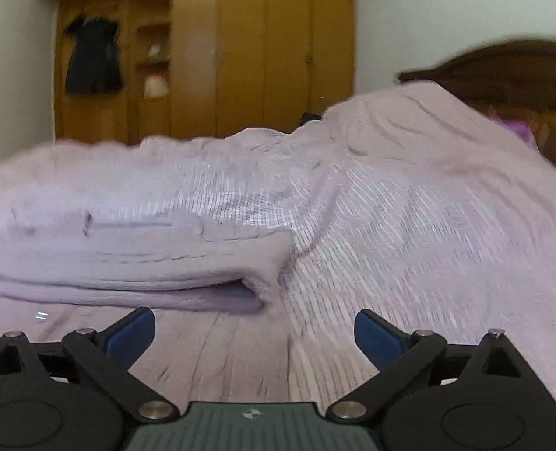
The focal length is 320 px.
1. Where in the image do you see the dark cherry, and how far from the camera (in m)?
This photo doesn't show any dark cherry.
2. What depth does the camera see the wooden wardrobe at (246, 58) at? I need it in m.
It's about 3.03 meters away.
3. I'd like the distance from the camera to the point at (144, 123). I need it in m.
It's about 3.26 meters away.
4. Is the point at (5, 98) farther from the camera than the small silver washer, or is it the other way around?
I can't see the small silver washer here.
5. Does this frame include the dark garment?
Yes
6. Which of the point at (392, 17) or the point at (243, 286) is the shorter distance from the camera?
Should be the point at (243, 286).
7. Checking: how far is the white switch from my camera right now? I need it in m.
This image doesn't seem to have a white switch in it.
